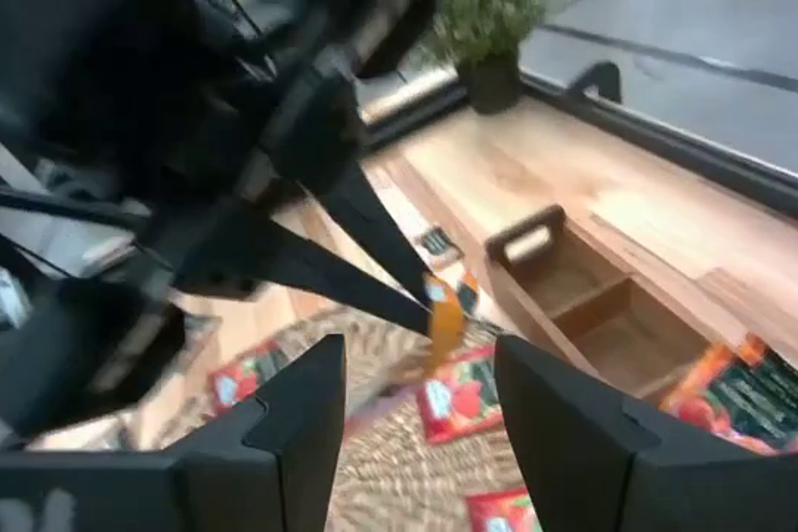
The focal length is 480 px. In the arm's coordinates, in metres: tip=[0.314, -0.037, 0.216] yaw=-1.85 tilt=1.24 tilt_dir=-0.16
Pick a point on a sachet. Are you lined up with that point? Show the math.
Sachet: at (444, 319)
Spot straight below the gripper: below the picture
Offset right in the picture: about 0.005 m
Offset up in the picture: about 0.020 m
Picture right, in the arm's axes = (cos(yaw), sin(yaw)) = (cos(-1.85), sin(-1.85)) = (-0.276, -0.961)
Picture up, in the arm's axes = (-sin(yaw), cos(yaw)) = (0.961, -0.276)
Move = offset right * picture right + offset up * picture up = 0.005 * (-0.276, -0.961) + 0.020 * (0.961, -0.276) = (0.018, -0.010) m
New position = tip + move = (0.314, -0.037) + (0.018, -0.010) = (0.332, -0.047) m
Length of the move = sqrt(0.018^2 + (-0.010)^2) = 0.021 m
Lined up (within 0.02 m)? 0.021 >= 0.02, so no
